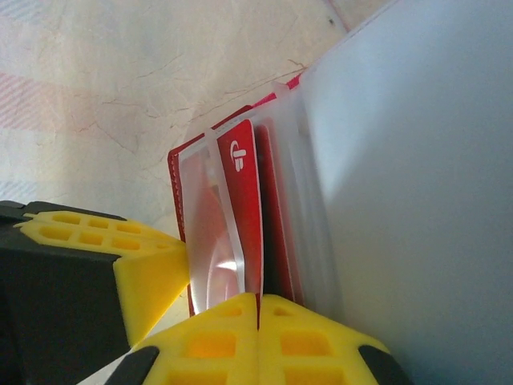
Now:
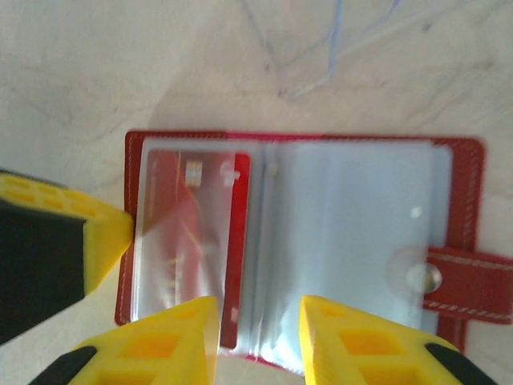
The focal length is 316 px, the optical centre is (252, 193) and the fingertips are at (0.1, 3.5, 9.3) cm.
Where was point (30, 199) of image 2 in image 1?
[66, 236]
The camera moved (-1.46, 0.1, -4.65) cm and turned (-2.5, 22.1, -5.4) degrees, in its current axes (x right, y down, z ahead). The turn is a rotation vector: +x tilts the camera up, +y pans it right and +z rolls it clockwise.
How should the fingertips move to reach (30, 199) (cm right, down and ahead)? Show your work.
In image 1: (66, 236)
Lens distortion: small
With the camera's turn undone = (66, 236) rotated by (2.5, -22.1, 5.4) degrees = (-164, 205)
Shift in x = -164 - 30 = -194 px
Pixels from centre = -164 - 252 = -416 px
Depth = (focal length · move right - pixels from centre · move ahead) / shift = (316 · (-1.46) - (-416) · (-4.65)) / (-194) = (-461.36 - 1934.4) / (-194) = -2395.76 / (-194) = 12.3 cm
Right of the camera = (x - centre x) · depth / focal length = (30 - 252) · 12.3 / 316 = -8.6 cm
Down from the camera = (y - centre y) · depth / focal length = (199 - 193) · 12.3 / 316 = 0.2 cm
From the fingertips = (right, down, depth) - fingertips = (-8.6, 0.2, 12.3) - (0.1, 3.5, 9.3) = (-8.7, -3.3, 3.0) cm
Between the fingers? no
